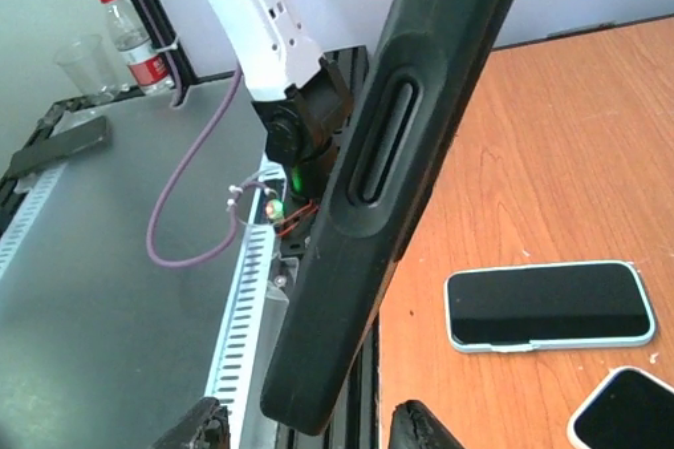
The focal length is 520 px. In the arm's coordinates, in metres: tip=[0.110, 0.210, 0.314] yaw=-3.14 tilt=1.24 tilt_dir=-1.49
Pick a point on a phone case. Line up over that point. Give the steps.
Phone case: pixel (606, 342)
Going straight down, the gripper lands at: (312, 420)
Error right in the picture ≈ 0.158 m
Error up in the picture ≈ 0.173 m
Picture right, in the arm's axes = (cos(yaw), sin(yaw)) = (cos(-3.14), sin(-3.14)) = (-1.000, -0.002)
Picture up, in the arm's axes = (-sin(yaw), cos(yaw)) = (0.002, -1.000)
Move = error right * picture right + error up * picture up = 0.158 * (-1.000, -0.002) + 0.173 * (0.002, -1.000) = (-0.158, -0.173) m
Target = tip + move = (0.110, 0.210) + (-0.158, -0.173) = (-0.048, 0.037) m
Length of the move = sqrt((-0.158)^2 + (-0.173)^2) = 0.234 m
Lined up before moving (within 0.02 m)? 0.234 >= 0.02, so no
